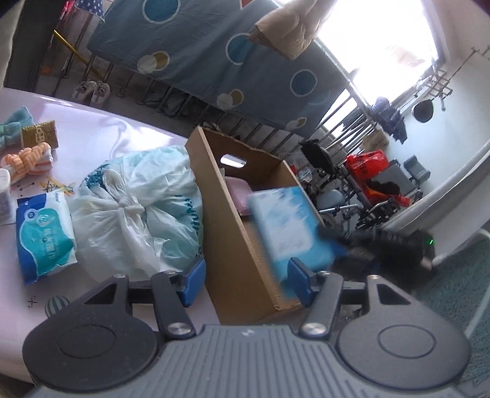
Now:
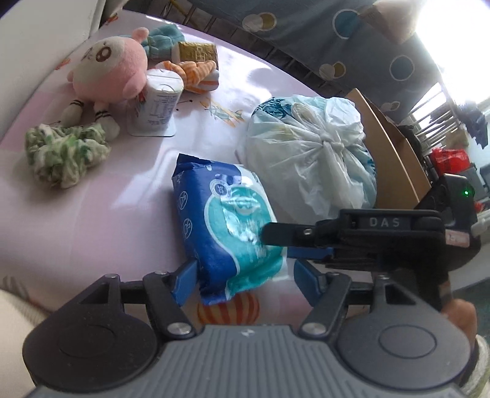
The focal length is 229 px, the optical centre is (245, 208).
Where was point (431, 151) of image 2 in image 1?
[345, 159]
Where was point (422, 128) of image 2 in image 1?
[335, 137]
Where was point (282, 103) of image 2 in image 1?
[103, 169]
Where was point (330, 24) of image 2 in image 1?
[224, 51]
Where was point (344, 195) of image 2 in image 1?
[141, 258]
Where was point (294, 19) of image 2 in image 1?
[186, 54]
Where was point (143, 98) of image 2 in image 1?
out of view
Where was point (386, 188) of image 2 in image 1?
[218, 233]
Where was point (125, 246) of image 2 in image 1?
out of view
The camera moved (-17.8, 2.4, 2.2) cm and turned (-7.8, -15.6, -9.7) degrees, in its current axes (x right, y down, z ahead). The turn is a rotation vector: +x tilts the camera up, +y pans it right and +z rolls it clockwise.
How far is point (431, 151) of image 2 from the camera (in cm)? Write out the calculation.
Same point in image 1: (345, 159)
Lens distortion: too large to triangulate
Estimated depth ≈ 131.0 cm
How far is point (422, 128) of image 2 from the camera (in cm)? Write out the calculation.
Same point in image 1: (335, 137)
Lens distortion: too large to triangulate
Estimated depth ≈ 157.7 cm
